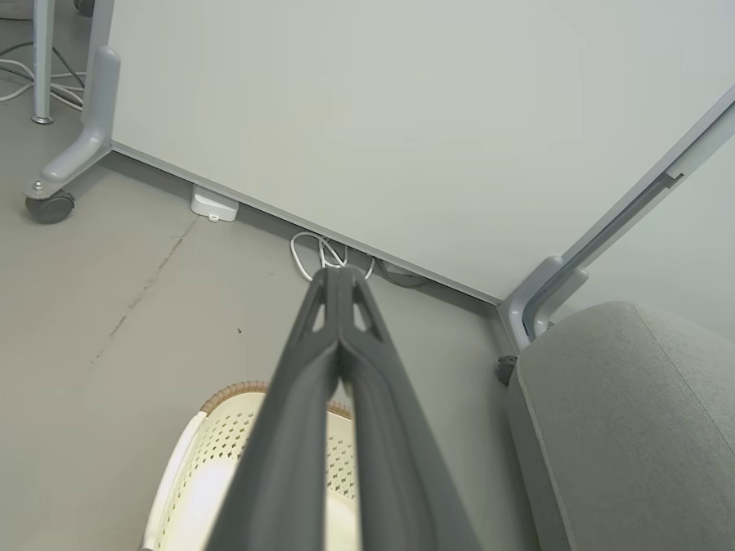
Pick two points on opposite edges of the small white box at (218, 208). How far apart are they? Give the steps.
Actual span ≈ 9.3 cm
Opposite edges: (192, 198), (236, 216)
Span in pixels = √((236 - 192)² + (216 - 198)²) = 48 px
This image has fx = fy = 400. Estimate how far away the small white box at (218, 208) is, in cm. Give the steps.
Distance = focal length · actual span / span in pixels = 400 · 9.3 / 48 = 77.5 cm
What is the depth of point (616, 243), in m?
0.84
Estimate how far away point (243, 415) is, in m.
0.44
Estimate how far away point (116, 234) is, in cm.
68.7
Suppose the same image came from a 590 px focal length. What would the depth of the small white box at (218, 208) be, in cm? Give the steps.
Distance = focal length · actual span / span in pixels = 590 · 9.3 / 48 = 114.3 cm
